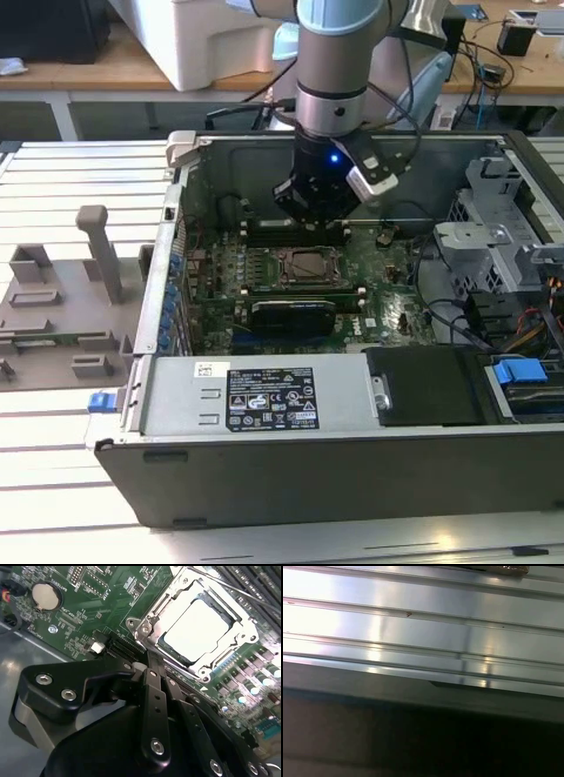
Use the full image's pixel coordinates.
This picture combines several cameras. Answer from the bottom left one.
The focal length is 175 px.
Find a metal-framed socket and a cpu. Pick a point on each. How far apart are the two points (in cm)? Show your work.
Metal-framed socket: pixel (151, 625), depth ≈ 14.6 cm
Cpu: pixel (198, 627), depth ≈ 14.4 cm
Offset across the image ≈ 3.9 cm
Depth offset = 14.6 - 14.4 = 0.2 cm
Straight-line distance = √(offset across the image² + depth offset²) = √(3.9² + 0.2²) = 3.9 cm
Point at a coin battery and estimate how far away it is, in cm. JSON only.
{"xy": [46, 595], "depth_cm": 13.5}
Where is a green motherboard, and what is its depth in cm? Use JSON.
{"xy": [84, 618], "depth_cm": 15.0}
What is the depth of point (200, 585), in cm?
13.0
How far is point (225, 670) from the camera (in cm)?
17.4
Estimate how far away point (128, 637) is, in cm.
15.8
